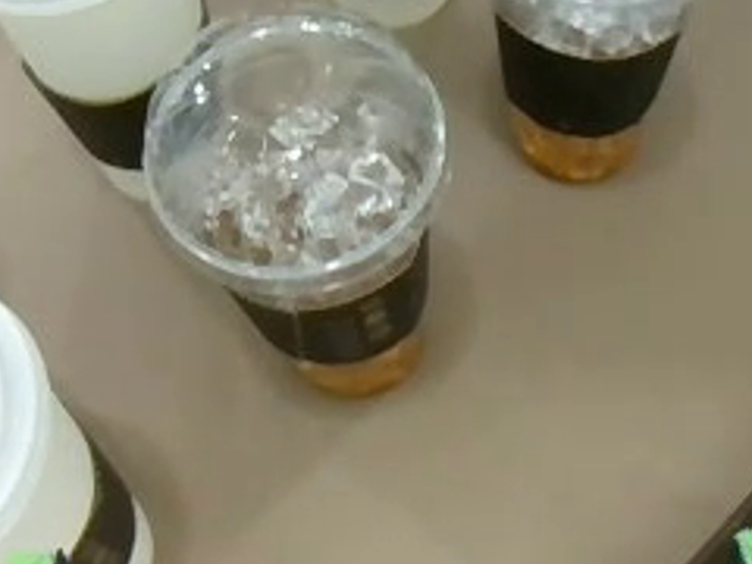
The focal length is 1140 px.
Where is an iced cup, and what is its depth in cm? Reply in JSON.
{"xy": [296, 136], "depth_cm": 30.4}
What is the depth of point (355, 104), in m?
0.310
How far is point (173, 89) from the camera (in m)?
0.330
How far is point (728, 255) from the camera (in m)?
0.483
